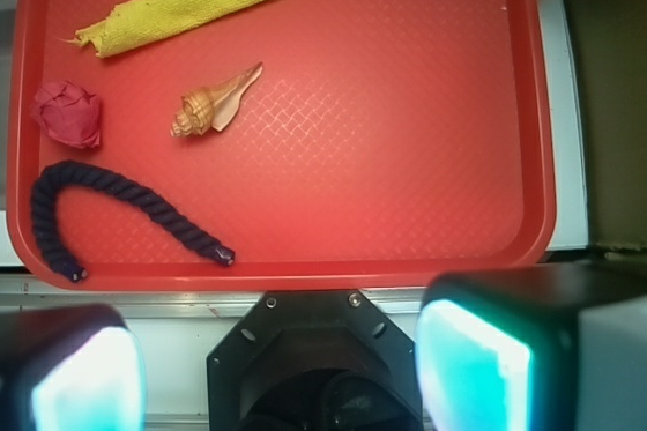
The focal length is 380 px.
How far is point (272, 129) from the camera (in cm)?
29.7
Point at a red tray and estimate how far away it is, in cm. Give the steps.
Position in the image: (418, 86)
Endpoints: (10, 101), (548, 101)
Size in the image = 548 - 10 = 538 px
Actual size ~ 42.4 cm
Depth = focal length * actual size / size in the image = 380 * 42.4 / 538 = 29.9 cm
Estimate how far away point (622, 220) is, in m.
0.277
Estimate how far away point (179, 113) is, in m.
0.268
